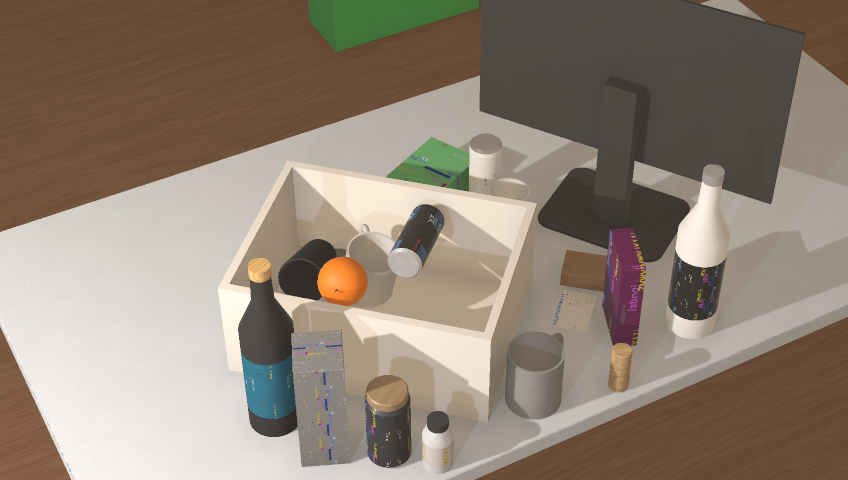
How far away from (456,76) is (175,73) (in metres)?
0.810

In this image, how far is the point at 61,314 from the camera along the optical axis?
2.317 meters

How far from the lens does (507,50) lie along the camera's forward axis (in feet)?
7.804

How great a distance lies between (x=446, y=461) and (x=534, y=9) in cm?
72.2

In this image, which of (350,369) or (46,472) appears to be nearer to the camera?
(350,369)

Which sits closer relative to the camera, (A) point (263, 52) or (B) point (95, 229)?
(B) point (95, 229)

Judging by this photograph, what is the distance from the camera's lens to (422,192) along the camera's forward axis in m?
2.279

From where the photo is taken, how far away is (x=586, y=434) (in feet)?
10.668

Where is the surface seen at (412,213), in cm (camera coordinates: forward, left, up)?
(225.8, 1.8, 4.0)

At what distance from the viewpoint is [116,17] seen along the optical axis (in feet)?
14.731

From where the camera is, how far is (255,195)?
8.299ft

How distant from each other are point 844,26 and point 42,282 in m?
2.869

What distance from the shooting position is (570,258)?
2367mm

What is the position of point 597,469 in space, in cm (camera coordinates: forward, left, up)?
(317.8, -37.2, -49.2)

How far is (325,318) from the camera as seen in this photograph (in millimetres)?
2094

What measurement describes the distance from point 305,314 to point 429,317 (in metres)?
0.270

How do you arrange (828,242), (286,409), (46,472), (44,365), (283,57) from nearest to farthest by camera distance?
(286,409) → (44,365) → (828,242) → (46,472) → (283,57)
